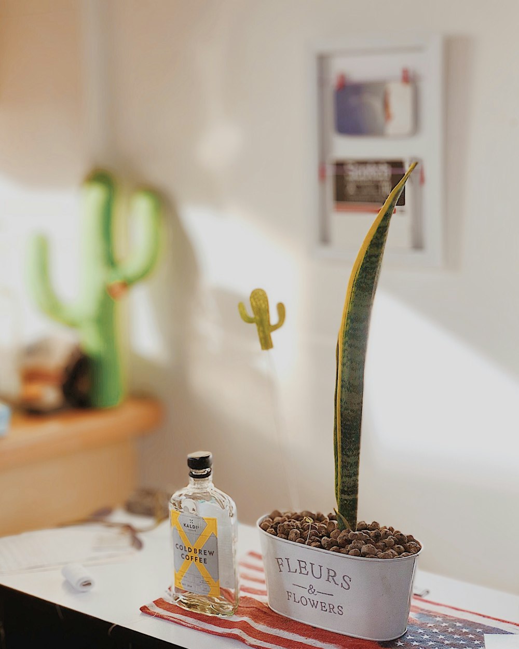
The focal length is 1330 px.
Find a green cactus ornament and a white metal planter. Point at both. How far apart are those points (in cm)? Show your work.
Green cactus ornament: pixel (100, 280), depth: about 164.5 cm
White metal planter: pixel (339, 589), depth: about 122.4 cm
Difference across the image: about 40.2 cm
Depth difference = 164.5 - 122.4 = 42.1 cm
Total distance = sqrt(difference across the image^2 + depth difference^2) = sqrt(40.2^2 + 42.1^2) = 58.2 cm
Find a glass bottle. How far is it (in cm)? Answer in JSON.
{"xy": [204, 543], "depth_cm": 126.5}
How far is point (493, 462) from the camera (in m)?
1.455
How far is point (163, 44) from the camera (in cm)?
163.3
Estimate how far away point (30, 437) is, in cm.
153.8
